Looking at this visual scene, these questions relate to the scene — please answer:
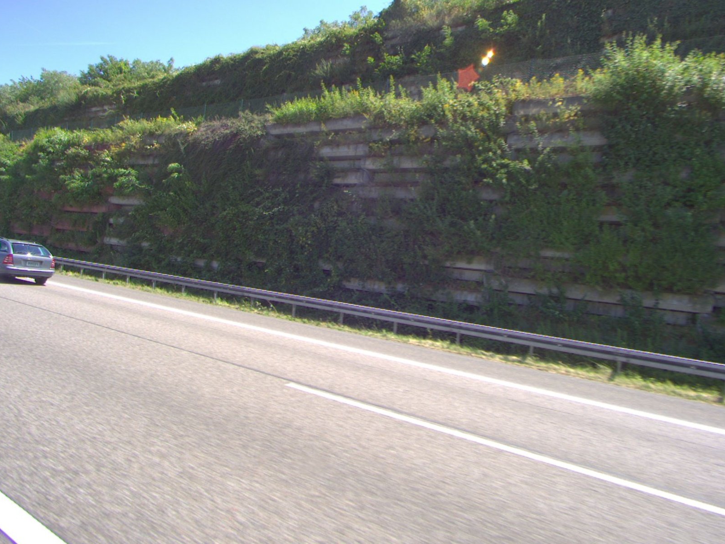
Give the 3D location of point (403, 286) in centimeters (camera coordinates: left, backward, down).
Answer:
(-154, -1688, 53)

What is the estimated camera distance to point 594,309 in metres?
14.5

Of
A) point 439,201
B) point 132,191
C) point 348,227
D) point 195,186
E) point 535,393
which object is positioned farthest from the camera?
point 132,191

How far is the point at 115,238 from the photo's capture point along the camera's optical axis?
86.2 feet

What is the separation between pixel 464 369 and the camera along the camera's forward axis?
31.0 feet

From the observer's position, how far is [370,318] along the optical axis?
45.3 ft

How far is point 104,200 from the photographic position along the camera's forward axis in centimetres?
2949

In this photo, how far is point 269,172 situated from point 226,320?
1067 centimetres

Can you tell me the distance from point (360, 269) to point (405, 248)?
1956 millimetres

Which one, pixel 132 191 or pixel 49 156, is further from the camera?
pixel 49 156

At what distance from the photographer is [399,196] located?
1806cm

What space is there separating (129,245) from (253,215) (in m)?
9.65

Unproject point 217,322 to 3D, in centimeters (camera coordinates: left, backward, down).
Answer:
(392, -1198, 132)

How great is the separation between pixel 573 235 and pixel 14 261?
17.4m

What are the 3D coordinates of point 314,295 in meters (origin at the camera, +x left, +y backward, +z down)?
(1.98, -18.35, 0.95)

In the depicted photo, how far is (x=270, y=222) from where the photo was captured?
66.4 feet

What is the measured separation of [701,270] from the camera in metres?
12.5

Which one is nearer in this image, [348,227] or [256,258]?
[348,227]

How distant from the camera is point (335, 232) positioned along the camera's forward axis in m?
18.7

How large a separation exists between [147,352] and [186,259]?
17.0 metres

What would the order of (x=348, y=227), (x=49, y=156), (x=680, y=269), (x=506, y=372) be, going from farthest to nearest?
(x=49, y=156), (x=348, y=227), (x=680, y=269), (x=506, y=372)

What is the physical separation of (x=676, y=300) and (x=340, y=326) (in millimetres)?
9864

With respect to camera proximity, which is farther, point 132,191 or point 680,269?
point 132,191
